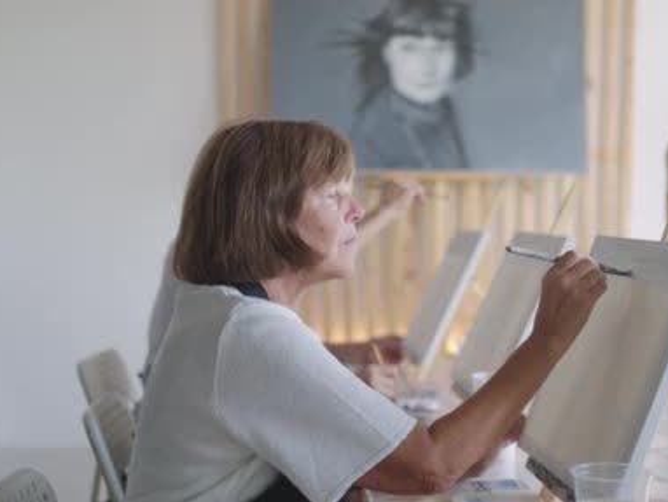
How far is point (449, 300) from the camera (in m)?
3.039
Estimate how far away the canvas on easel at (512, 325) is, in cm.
233.2
